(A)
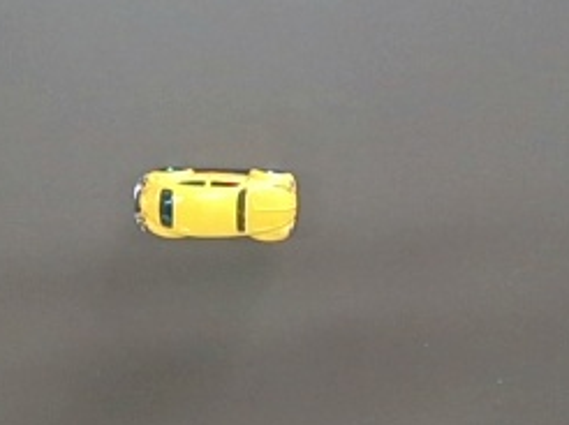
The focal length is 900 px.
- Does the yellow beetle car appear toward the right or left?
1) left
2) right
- 1)
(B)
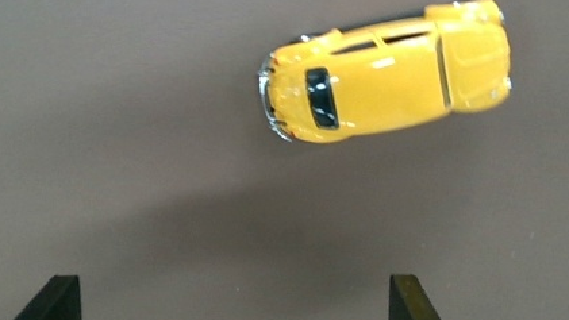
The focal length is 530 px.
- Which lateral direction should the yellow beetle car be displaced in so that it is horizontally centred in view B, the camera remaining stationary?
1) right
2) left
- 2)
